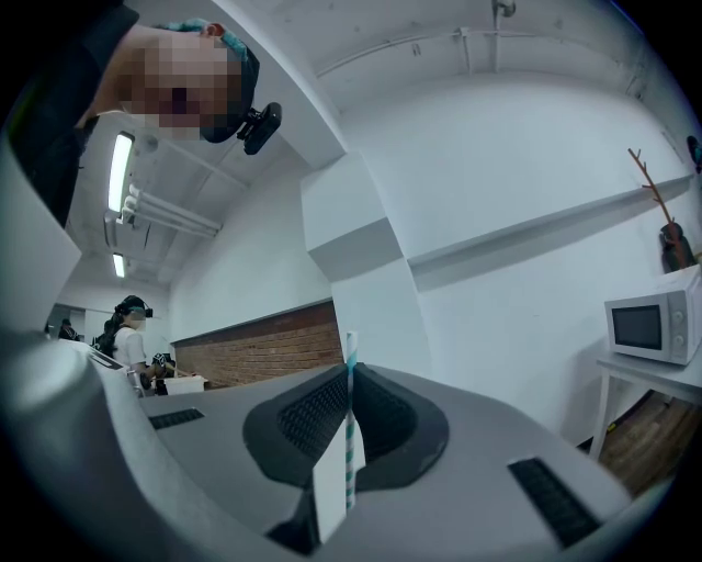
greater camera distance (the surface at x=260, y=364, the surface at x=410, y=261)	The surface at x=260, y=364.
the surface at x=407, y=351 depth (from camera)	638 mm.
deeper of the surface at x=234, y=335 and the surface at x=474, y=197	The surface at x=234, y=335.
